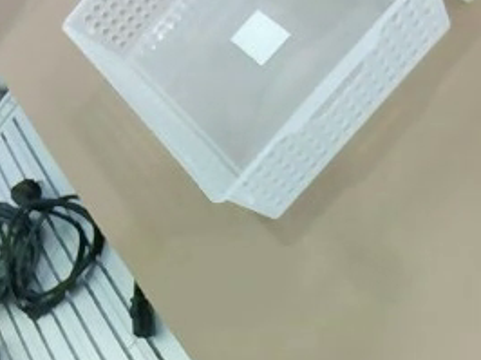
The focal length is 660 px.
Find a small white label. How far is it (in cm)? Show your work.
Location: (259, 37)
Endpoints: (246, 53), (274, 20)
Apparent size = √((274 − 246)² + (53 − 20)²) = 43 px
Real size ≈ 3.7 cm
Distance from the camera = focal length × real size / apparent size = 660 × 3.7 / 43 = 56.8 cm
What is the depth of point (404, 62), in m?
0.441
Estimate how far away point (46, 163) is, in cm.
86.8
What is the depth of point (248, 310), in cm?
46.6
